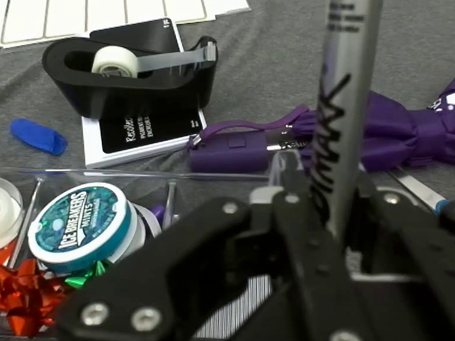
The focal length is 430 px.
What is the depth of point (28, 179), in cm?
41.6
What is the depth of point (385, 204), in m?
0.13
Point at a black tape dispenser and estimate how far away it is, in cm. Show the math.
Location: (117, 84)
Edge pixels: (52, 79), (217, 61)
Apparent size = √((217 − 52)² + (79 − 61)²) = 166 px
True size ≈ 14.9 cm
Depth = focal length × true size ÷ apparent size = 430 × 14.9 ÷ 166 = 38.6 cm
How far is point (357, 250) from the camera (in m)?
0.14
